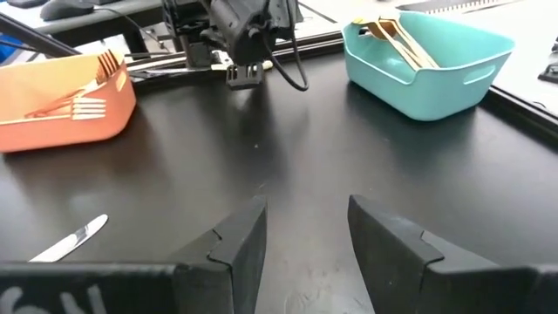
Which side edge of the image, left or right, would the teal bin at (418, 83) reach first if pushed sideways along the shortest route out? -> right
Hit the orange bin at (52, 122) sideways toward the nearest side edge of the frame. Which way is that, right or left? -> left
